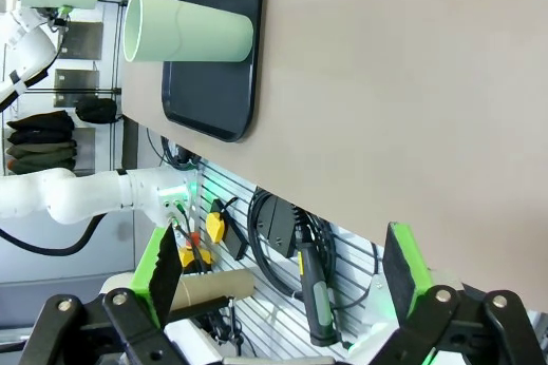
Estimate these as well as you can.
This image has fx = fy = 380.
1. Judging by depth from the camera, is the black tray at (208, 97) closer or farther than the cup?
farther
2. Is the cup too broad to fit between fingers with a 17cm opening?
No
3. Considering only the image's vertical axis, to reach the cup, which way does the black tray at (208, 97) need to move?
up
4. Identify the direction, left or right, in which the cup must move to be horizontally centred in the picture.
right
